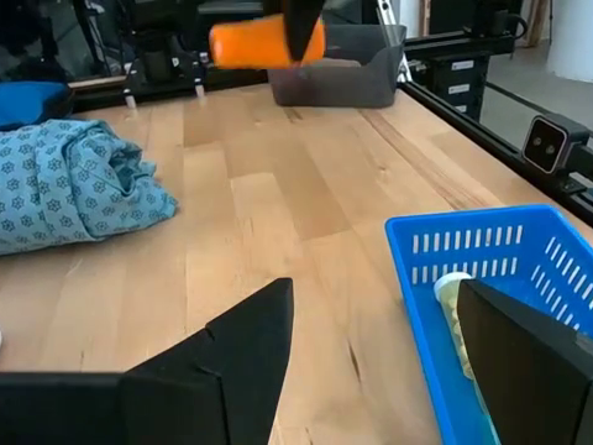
Fingertips: closer than 10 centimetres to the small blue slatted plastic basket at pixel (514, 246)? Reply YES or NO. NO
How much more forward travel do the fingers need to be level with the cloth at pixel (48, 184)? Round it. about 23 centimetres
left or right to line up w/ the cloth at pixel (48, 184)? left
